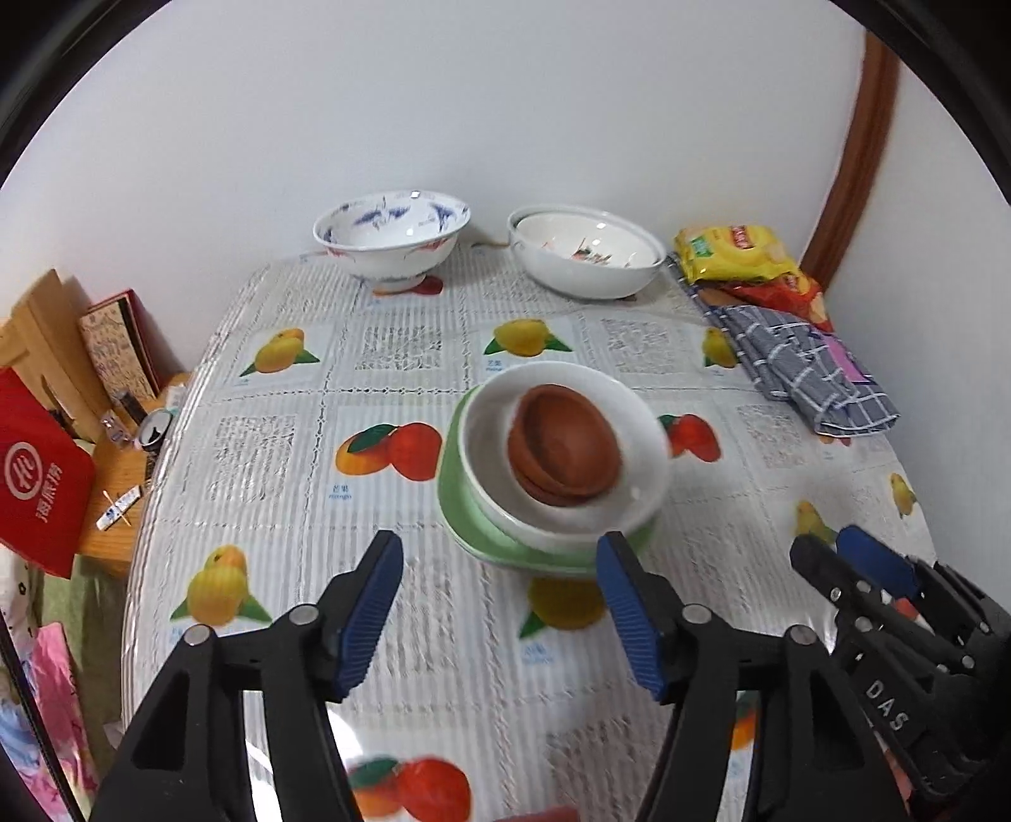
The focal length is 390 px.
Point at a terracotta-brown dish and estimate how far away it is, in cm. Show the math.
Location: (563, 446)
Opposite edges: (531, 388), (587, 501)
Apparent size = √((587 - 531)² + (501 - 388)²) = 126 px
Actual size ≈ 7.3 cm
Depth = focal length × actual size / apparent size = 390 × 7.3 / 126 = 22.6 cm
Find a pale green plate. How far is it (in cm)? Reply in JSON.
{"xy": [479, 537], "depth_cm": 21.1}
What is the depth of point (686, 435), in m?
0.325
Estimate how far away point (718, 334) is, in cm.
41.8
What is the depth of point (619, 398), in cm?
24.5
